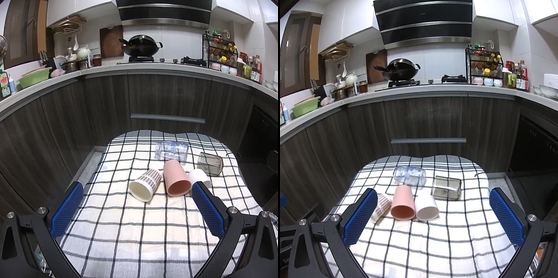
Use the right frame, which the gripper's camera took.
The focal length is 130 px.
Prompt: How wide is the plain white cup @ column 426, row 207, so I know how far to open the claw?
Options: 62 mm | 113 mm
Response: 62 mm

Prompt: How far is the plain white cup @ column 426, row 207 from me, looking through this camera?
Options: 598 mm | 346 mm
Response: 346 mm

